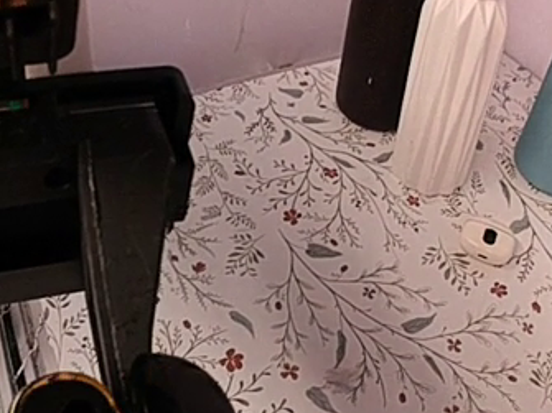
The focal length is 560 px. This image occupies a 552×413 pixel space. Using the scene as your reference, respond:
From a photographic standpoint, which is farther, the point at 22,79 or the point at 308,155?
the point at 308,155

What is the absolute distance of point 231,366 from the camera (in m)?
0.43

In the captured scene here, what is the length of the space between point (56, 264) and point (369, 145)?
504 mm

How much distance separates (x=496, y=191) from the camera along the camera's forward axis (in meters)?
0.57

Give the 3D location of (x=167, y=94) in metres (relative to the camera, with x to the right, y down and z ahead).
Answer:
(-0.029, -0.030, 0.147)

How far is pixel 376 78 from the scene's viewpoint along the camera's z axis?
0.58 metres

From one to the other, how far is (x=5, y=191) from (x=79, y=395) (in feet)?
0.18

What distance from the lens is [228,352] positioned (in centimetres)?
43.5

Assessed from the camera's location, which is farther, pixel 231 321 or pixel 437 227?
pixel 437 227

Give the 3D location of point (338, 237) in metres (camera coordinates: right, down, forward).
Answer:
(0.058, 0.029, 0.522)

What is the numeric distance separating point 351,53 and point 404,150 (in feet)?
0.41

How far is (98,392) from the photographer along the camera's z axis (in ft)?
0.31

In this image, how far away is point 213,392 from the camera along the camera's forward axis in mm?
95

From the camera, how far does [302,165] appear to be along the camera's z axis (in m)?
0.59

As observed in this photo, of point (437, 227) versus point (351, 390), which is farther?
point (437, 227)

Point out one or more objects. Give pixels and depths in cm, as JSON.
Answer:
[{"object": "white ribbed vase", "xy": [453, 69], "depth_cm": 45.9}, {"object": "black vase", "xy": [388, 28], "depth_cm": 54.1}, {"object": "small white case", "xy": [486, 242], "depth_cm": 50.3}]

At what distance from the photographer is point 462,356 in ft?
1.43

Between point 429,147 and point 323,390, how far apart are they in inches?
9.92
